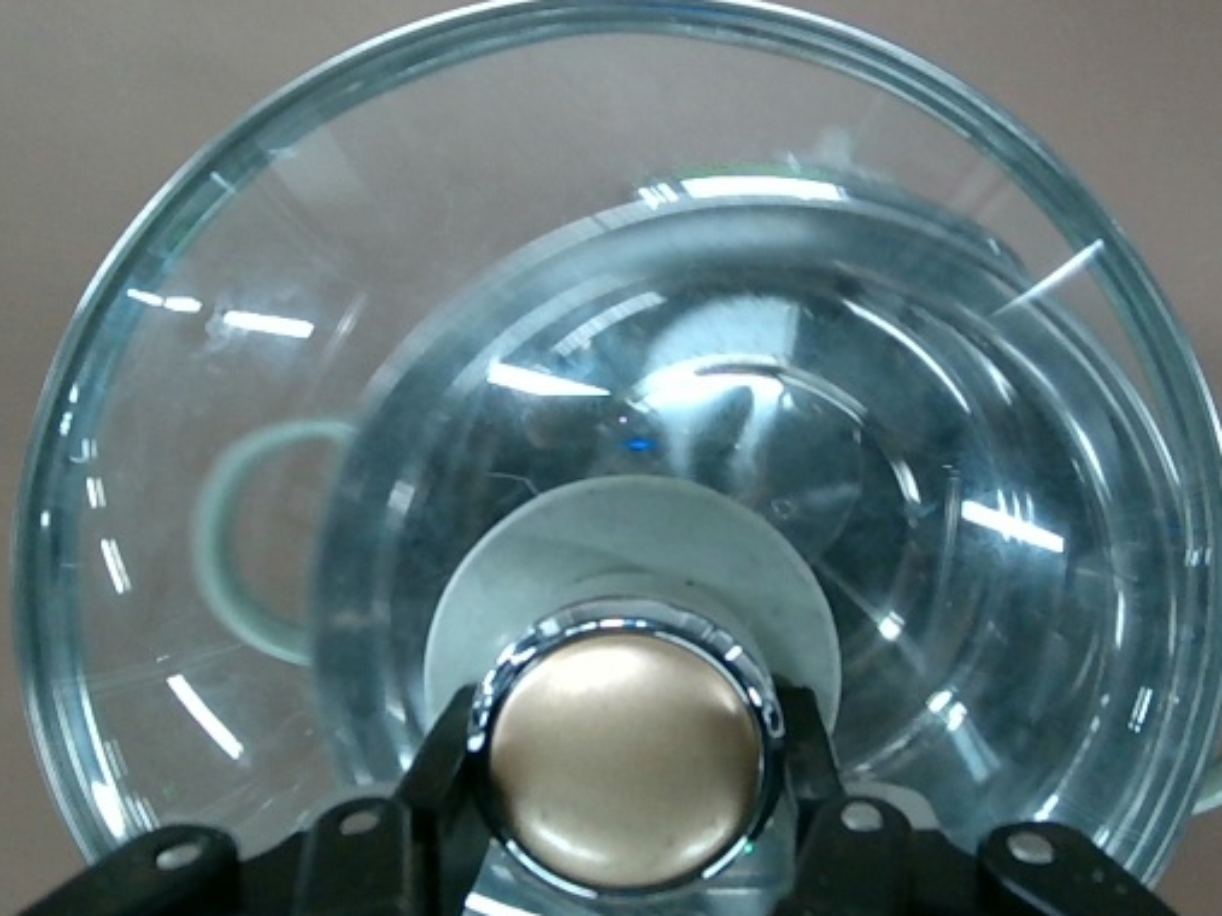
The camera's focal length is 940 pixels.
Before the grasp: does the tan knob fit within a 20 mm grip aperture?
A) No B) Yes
A
